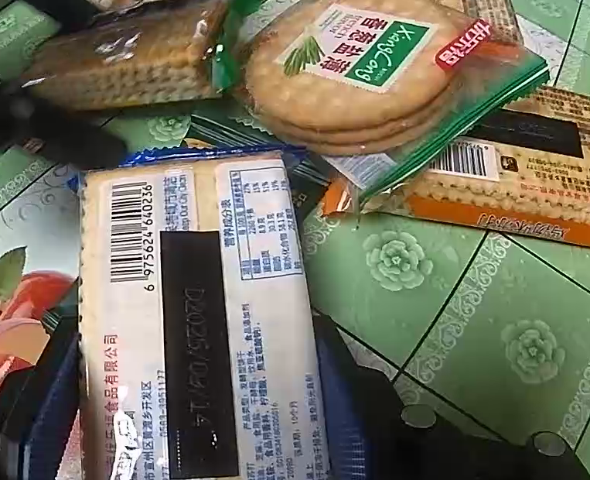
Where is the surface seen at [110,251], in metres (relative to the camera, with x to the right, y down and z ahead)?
(-0.044, 0.003, 0.108)

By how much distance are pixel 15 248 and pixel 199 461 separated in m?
0.101

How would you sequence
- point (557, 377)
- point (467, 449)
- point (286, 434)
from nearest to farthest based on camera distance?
1. point (467, 449)
2. point (286, 434)
3. point (557, 377)

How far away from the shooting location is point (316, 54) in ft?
0.472

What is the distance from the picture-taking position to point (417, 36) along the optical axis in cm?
13.7

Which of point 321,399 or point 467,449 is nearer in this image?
point 467,449

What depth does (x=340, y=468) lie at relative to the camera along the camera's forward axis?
8.6cm

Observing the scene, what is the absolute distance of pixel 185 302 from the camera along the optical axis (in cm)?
10.5

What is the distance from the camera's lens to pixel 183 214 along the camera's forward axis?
115 mm

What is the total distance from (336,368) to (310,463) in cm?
2.1

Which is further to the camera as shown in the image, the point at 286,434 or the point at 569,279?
the point at 569,279

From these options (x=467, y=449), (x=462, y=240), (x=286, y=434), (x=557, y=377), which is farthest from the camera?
(x=462, y=240)

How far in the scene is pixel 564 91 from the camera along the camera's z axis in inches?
6.10

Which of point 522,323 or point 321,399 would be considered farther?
point 522,323

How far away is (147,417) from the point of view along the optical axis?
0.303 ft

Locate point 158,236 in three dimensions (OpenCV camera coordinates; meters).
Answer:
(-0.033, -0.001, 0.111)

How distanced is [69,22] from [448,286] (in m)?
0.184

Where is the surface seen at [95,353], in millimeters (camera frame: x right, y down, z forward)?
(-43, 26, 97)

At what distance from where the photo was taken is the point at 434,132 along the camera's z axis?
130 mm

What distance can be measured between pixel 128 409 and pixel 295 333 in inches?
1.56

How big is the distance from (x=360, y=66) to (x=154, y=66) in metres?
0.065

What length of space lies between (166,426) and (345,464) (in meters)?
0.037

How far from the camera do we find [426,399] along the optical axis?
0.397 feet
